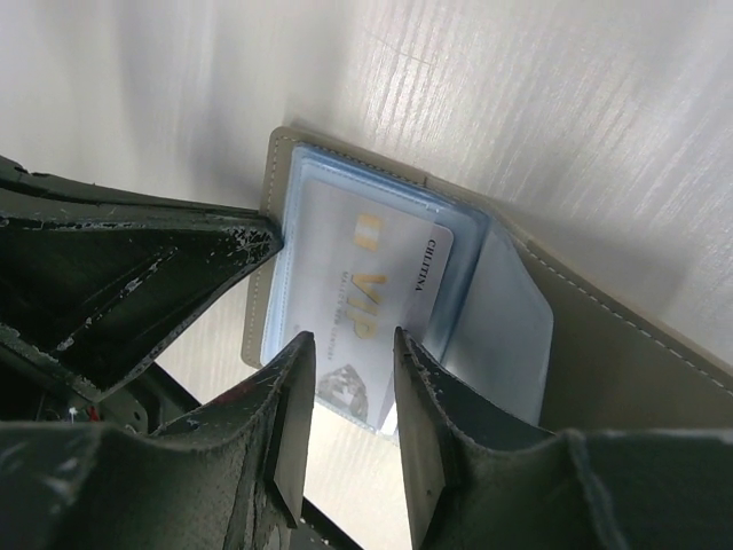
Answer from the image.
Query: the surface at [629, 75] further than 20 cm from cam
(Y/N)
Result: N.
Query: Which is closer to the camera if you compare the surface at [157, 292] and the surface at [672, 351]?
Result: surface at [672, 351]
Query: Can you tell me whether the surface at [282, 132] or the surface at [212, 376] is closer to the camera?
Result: surface at [282, 132]
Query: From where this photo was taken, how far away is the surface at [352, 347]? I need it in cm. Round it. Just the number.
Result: 16
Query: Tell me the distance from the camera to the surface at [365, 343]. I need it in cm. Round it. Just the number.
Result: 16
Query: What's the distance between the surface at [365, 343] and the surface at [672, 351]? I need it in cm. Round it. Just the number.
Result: 9
